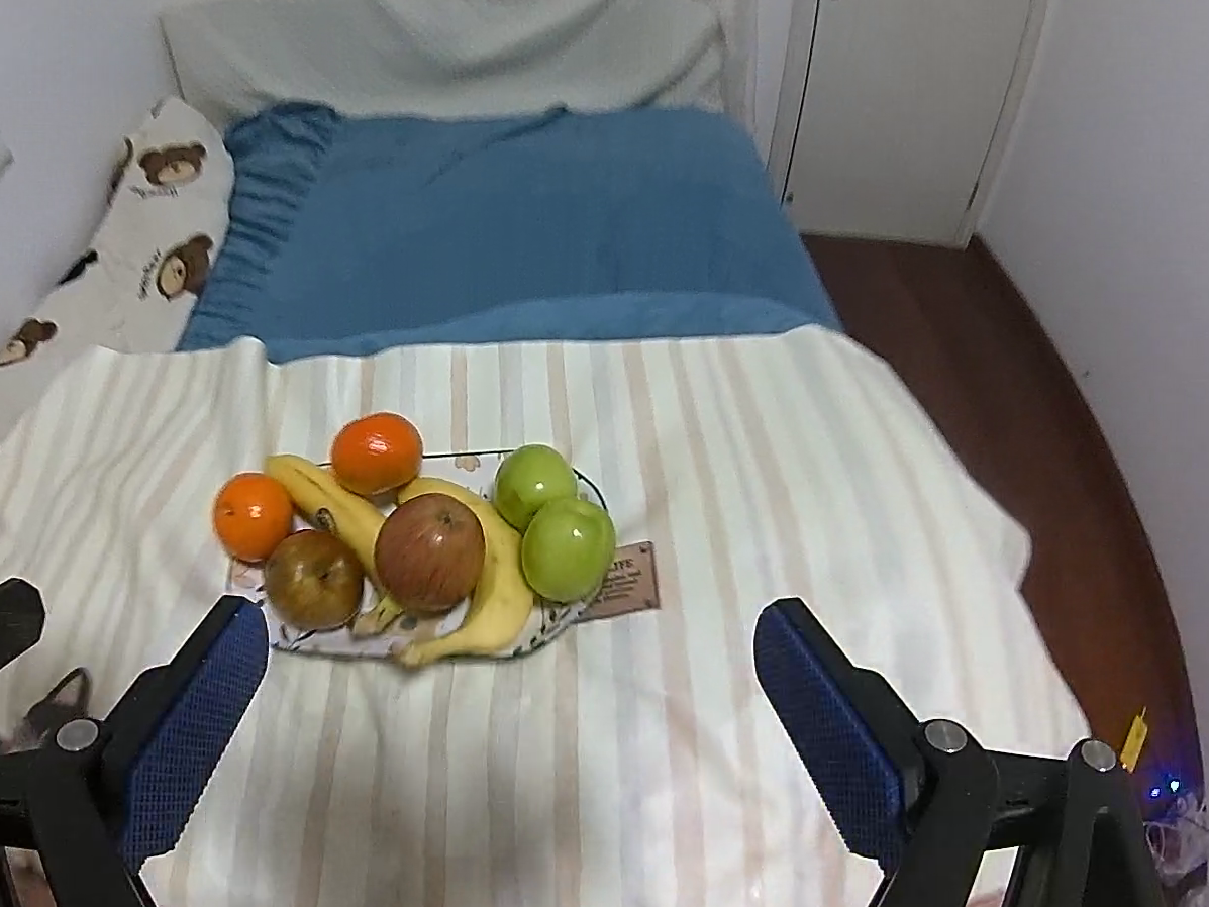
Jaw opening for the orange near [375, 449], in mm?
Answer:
66 millimetres
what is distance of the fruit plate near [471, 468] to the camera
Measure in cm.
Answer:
45.8 centimetres
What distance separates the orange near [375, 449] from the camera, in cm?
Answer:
41.8 centimetres
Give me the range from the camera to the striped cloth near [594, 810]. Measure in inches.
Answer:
12.2 inches
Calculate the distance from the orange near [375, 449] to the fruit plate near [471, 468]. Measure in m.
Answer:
0.075 metres
